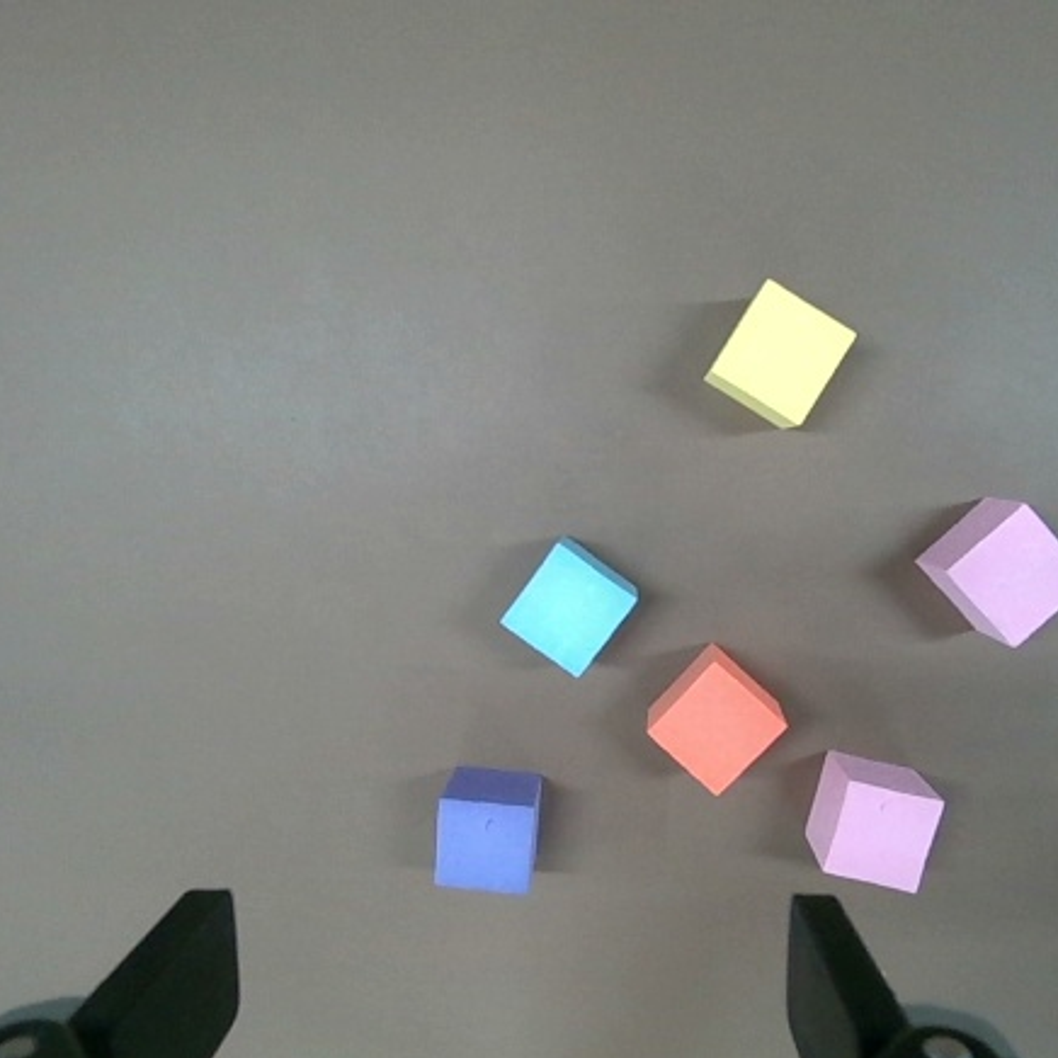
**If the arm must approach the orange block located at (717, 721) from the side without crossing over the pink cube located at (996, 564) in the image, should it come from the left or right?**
Left.

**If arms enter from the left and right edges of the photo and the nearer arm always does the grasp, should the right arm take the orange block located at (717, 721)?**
Yes.

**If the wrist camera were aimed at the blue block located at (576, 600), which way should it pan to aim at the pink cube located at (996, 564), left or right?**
Right.

